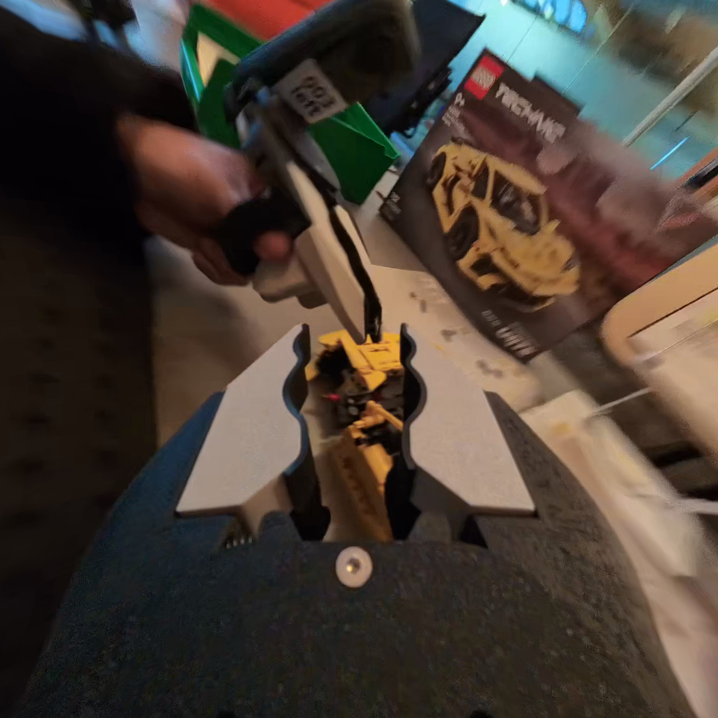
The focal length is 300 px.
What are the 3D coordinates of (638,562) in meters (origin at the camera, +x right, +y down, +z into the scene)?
(0.294, 0.214, 0.317)

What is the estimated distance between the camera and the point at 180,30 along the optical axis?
0.607m

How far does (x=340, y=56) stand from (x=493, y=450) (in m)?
0.214

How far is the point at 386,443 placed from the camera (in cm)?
21.1

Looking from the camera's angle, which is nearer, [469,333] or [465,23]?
[469,333]

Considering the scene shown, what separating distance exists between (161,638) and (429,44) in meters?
1.551

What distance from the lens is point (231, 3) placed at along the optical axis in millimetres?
667

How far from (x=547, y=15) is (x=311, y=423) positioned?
5619mm

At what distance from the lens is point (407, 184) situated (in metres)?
0.527

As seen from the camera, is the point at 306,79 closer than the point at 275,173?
No

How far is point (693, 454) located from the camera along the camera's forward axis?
4.559 ft

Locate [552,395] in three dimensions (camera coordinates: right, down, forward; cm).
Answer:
(30.5, 5.7, 47.4)

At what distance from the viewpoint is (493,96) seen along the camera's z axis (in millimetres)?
424

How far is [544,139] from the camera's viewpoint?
396 millimetres

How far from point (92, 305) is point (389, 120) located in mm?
1256

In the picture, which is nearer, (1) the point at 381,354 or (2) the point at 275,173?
(2) the point at 275,173

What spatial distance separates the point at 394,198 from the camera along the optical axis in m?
0.548
